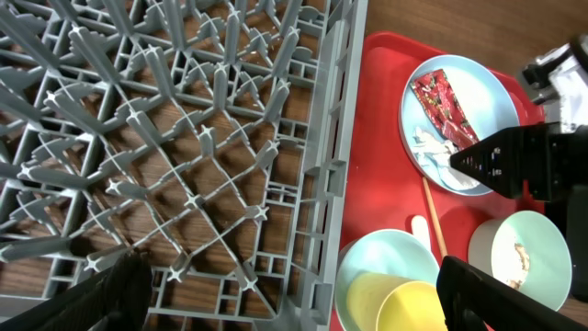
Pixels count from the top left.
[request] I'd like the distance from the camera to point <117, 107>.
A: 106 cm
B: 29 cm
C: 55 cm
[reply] B: 29 cm
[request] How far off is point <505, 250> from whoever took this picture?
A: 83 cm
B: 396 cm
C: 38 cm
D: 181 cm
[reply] C: 38 cm
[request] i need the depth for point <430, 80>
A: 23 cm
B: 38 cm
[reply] B: 38 cm
